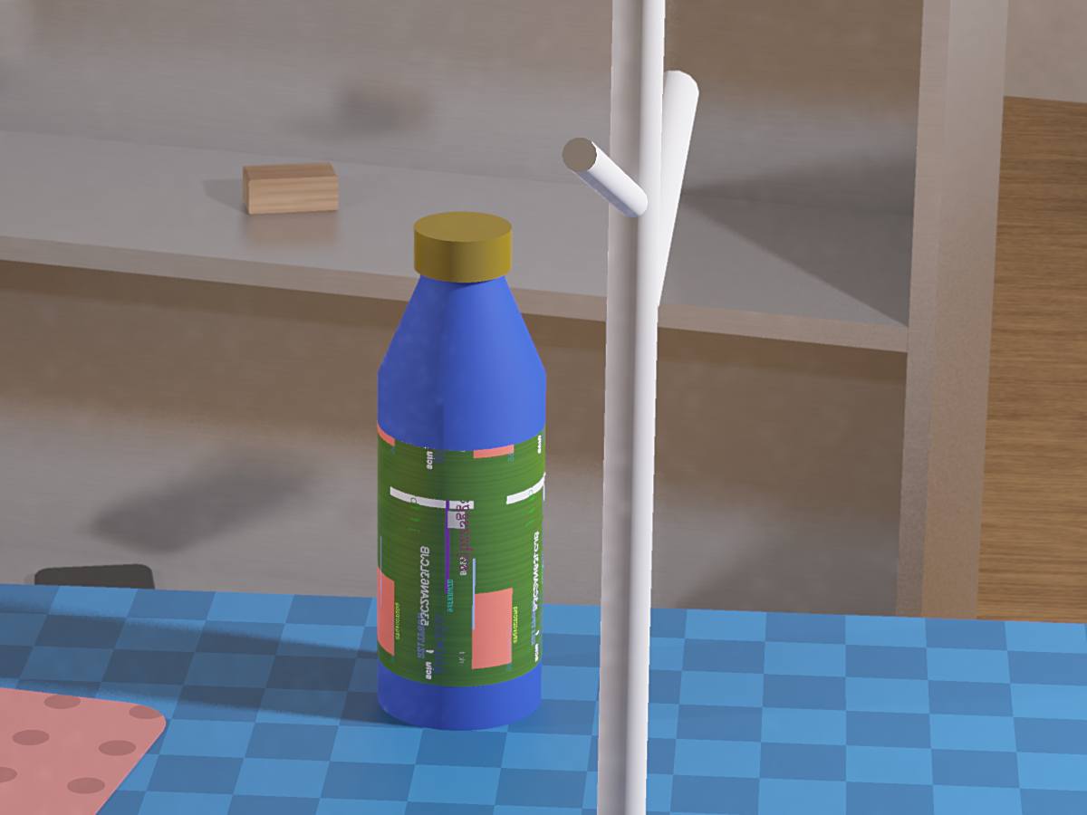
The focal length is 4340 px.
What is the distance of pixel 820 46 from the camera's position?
94.07 inches

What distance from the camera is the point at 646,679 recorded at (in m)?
1.084

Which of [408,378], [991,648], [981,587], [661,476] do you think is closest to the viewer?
[408,378]

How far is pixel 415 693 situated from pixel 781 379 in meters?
1.125

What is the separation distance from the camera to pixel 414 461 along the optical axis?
4.360ft

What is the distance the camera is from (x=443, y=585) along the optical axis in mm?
1339

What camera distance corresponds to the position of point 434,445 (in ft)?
4.344

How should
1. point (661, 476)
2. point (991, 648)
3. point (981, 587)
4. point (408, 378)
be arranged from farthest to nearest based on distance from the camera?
1. point (981, 587)
2. point (661, 476)
3. point (991, 648)
4. point (408, 378)

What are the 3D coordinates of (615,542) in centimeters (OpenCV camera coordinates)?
(1.8, 3.3, 106.8)

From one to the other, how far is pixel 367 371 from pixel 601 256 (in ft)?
0.801

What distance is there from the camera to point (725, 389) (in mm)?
2473

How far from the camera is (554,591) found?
2544 mm

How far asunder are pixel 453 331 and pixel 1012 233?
286.4 centimetres

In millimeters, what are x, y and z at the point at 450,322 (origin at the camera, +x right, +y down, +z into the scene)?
(-28, -26, 1319)

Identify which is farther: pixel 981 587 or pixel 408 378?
pixel 981 587

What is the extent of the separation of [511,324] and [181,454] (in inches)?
50.02

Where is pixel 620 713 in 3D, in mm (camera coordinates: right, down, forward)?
(19, 76, 1083)

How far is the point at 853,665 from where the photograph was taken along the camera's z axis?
1.408 metres

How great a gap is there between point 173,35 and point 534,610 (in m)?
1.185

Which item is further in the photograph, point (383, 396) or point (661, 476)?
point (661, 476)

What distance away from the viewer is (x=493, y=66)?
244.5 cm

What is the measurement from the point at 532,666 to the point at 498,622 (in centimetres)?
2.5

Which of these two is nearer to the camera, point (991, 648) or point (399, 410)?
point (399, 410)
